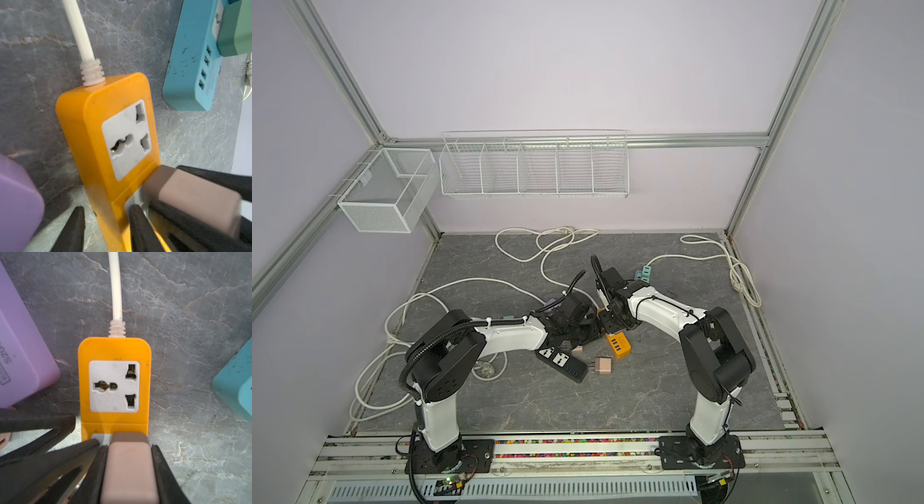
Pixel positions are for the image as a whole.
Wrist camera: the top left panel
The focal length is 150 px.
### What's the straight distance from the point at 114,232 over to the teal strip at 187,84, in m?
0.127

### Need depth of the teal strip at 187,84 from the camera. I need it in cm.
14.8

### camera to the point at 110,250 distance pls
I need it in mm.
123

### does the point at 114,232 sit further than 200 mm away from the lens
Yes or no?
no

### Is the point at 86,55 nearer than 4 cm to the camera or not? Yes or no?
no

